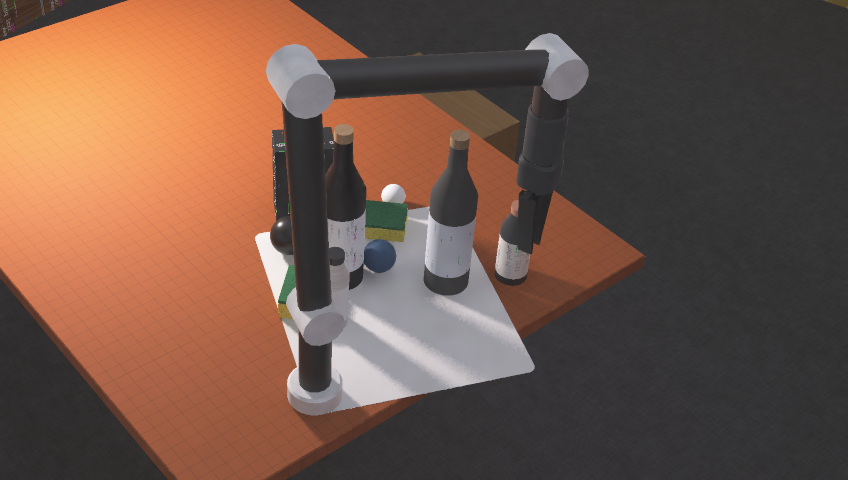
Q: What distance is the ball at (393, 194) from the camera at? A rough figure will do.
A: It's 7 feet away.
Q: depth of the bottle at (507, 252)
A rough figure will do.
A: Close to 7 feet.
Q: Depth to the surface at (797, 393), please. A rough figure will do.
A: Looks like 10 feet.
